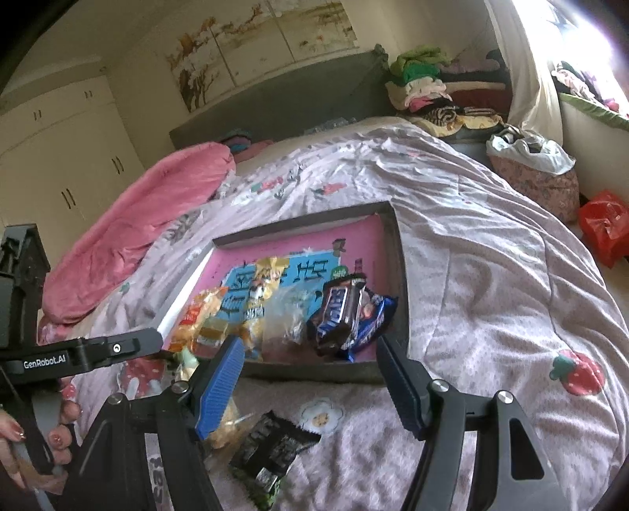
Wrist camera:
I'm trying to figure out how much farther back pixel [132, 263] is than pixel [403, 370]. Any idea?

52.4 cm

Which of pixel [251, 152] and pixel [145, 237] is at the front, depth-wise?

pixel [145, 237]

So how far away from us is pixel [513, 280] in this picture?

16.8 cm

How far away does pixel [447, 309] sit from the point where this was shot?

19.3 cm

